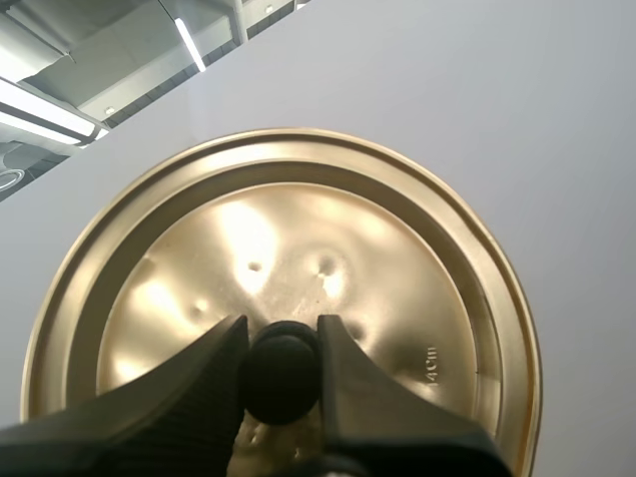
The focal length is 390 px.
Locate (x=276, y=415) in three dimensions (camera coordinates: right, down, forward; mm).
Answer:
(-12, 51, 111)

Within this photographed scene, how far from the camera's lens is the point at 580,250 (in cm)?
26.6

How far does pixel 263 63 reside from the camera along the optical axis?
1.044 ft

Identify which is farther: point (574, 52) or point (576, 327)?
point (574, 52)

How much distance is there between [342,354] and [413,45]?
301 millimetres

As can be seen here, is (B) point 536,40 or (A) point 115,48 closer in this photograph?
(B) point 536,40

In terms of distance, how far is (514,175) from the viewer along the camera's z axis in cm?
28.2

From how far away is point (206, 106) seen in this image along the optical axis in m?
0.312

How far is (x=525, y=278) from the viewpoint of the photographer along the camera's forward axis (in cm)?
26.7

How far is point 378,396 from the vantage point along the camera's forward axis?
69mm

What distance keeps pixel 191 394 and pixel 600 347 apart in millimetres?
278

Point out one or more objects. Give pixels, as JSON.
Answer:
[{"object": "raised lid", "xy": [329, 240]}]

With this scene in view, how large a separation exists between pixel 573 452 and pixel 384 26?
340 mm

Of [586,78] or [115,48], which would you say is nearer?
[586,78]

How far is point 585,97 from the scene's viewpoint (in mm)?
294

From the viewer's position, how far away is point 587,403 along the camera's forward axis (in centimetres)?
24.5

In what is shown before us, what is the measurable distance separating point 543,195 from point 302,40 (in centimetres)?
22.6

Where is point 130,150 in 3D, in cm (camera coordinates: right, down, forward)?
(-14.6, -6.8, 30.4)
